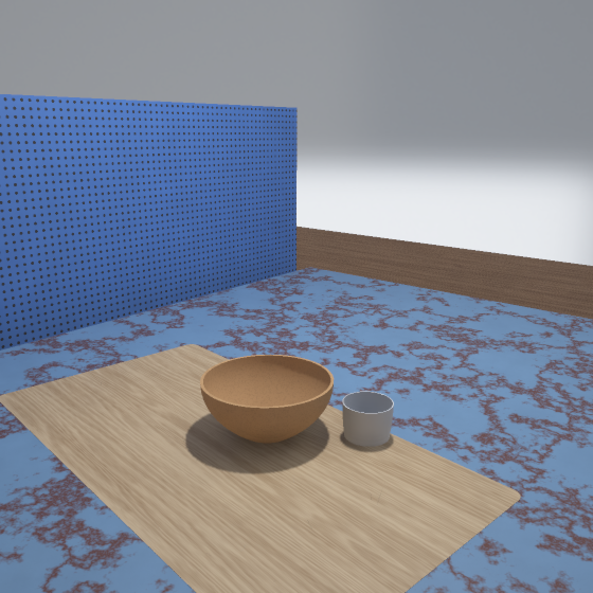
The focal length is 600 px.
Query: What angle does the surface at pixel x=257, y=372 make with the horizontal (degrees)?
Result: 69
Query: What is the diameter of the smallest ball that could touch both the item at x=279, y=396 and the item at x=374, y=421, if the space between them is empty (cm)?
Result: 1.3
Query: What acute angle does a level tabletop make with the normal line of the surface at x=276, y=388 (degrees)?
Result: 38
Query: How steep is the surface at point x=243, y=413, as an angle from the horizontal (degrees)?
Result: 82
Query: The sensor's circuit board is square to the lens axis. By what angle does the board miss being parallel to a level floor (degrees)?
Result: 74
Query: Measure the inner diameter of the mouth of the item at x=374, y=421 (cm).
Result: 5.1
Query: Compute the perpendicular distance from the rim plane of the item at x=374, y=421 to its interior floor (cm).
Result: 3.1
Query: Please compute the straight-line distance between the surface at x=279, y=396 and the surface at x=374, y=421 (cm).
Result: 12.8
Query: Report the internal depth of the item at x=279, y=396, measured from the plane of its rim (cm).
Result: 5.4
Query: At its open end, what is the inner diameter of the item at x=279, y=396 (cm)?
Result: 13.3
